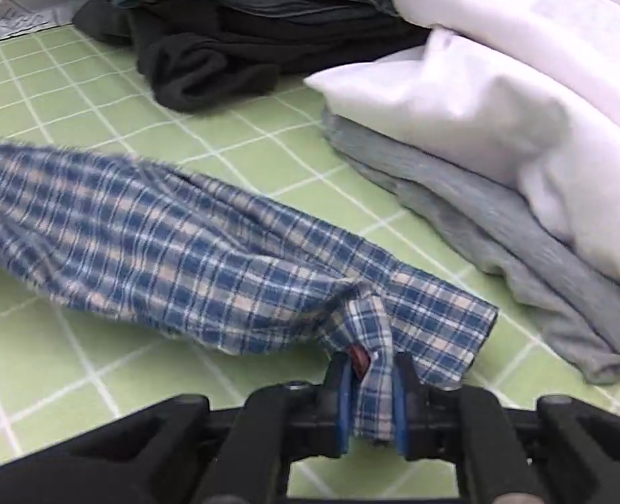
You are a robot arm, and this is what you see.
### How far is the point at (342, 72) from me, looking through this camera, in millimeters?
265

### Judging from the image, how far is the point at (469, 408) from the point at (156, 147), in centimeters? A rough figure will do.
23

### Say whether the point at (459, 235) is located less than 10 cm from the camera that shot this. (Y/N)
N

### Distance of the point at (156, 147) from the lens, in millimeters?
270

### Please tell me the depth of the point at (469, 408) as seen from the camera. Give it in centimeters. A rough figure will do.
9

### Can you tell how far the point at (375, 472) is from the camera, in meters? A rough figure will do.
0.15

